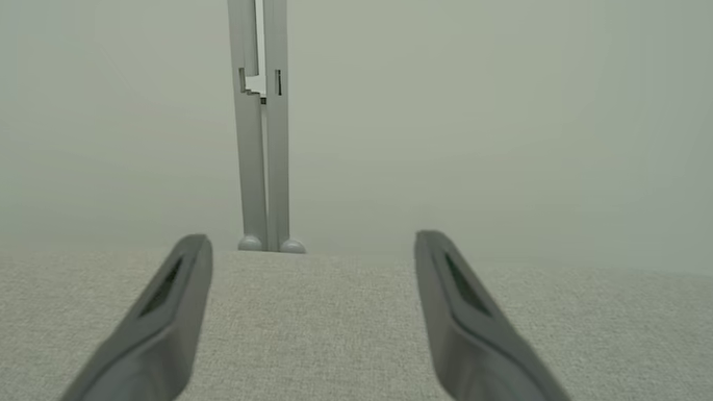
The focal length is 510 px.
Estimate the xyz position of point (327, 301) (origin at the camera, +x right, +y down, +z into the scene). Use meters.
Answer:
(-0.023, 0.080, 0.406)

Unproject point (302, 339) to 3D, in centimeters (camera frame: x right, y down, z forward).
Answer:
(-3.7, 9.7, 35.5)

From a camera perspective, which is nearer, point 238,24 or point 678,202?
point 238,24

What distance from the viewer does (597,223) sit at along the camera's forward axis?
775mm

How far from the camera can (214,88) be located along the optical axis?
28.60 inches

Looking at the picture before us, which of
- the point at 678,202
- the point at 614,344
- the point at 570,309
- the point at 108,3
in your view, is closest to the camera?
the point at 614,344

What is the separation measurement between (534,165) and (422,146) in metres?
0.156

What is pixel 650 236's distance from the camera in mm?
782

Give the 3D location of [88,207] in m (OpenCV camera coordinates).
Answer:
(-0.438, 0.013, 0.800)

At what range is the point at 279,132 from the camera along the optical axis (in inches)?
29.14

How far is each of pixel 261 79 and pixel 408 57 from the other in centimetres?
20.3

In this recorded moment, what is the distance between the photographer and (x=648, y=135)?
2.391ft

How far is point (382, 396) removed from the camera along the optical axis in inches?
12.21

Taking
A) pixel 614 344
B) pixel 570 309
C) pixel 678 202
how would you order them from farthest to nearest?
1. pixel 678 202
2. pixel 570 309
3. pixel 614 344

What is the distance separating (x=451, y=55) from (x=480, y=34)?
4.3 cm

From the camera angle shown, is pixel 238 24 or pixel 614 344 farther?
pixel 238 24

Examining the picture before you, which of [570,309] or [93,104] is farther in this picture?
[93,104]

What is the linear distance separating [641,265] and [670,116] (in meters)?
0.218

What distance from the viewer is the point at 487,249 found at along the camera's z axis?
79.0 cm

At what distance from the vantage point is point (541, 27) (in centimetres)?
68.1

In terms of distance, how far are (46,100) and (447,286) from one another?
825mm

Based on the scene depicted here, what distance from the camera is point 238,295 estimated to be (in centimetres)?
40.7

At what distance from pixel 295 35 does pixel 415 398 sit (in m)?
0.523
